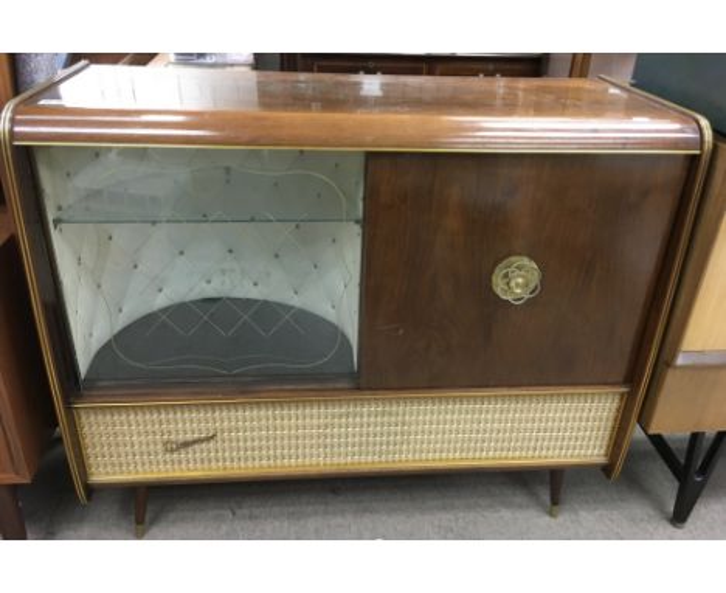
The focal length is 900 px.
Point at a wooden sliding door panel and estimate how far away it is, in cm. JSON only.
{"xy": [494, 225], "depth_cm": 155.2}
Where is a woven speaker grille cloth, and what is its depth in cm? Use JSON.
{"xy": [346, 435], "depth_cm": 173.9}
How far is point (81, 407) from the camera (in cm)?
163.7
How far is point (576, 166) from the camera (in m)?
1.518
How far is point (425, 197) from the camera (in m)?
1.520
